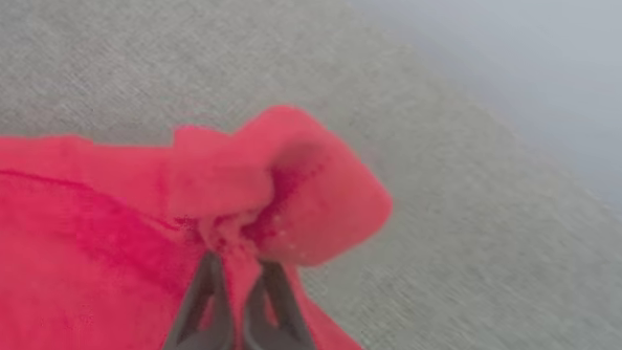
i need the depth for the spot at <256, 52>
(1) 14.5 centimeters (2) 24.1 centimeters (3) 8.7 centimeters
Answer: 2
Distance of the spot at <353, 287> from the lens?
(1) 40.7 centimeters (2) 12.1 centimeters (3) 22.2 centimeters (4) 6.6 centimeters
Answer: 3
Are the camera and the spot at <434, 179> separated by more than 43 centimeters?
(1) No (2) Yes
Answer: 1
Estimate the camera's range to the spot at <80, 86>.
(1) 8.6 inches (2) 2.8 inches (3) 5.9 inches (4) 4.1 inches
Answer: 1
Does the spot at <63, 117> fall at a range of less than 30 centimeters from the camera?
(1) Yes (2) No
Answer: 1
